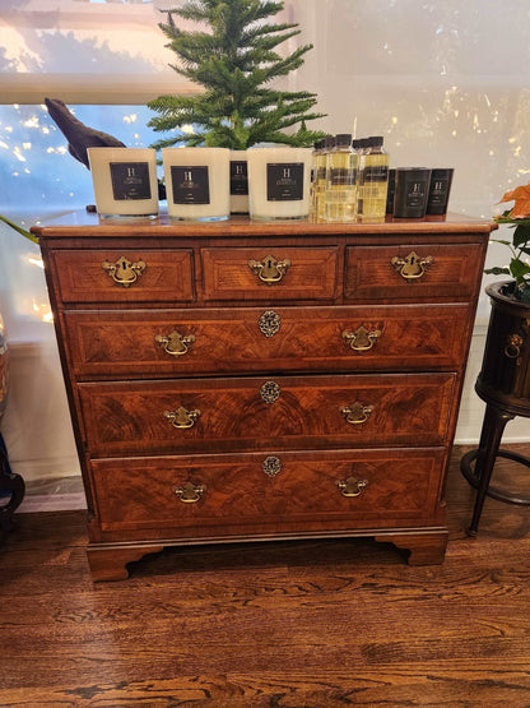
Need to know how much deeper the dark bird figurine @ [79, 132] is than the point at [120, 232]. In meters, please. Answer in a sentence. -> Seen from the camera, the dark bird figurine @ [79, 132] lies further off than the point at [120, 232] by about 0.17 metres.
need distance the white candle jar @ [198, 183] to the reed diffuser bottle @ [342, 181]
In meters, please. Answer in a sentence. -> A string stretched from the white candle jar @ [198, 183] to the reed diffuser bottle @ [342, 181] would measure 0.28 metres.
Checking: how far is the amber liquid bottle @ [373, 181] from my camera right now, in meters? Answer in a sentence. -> The depth at the amber liquid bottle @ [373, 181] is 1.21 metres.
